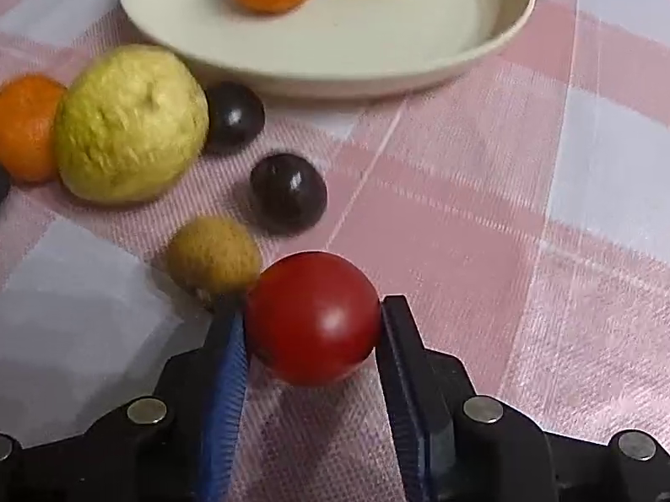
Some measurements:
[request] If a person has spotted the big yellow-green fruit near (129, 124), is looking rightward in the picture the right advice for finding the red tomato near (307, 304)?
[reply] Yes.
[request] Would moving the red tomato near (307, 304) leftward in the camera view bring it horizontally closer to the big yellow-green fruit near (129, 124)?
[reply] Yes.
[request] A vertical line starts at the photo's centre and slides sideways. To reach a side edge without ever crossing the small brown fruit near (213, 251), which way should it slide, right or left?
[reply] Right.
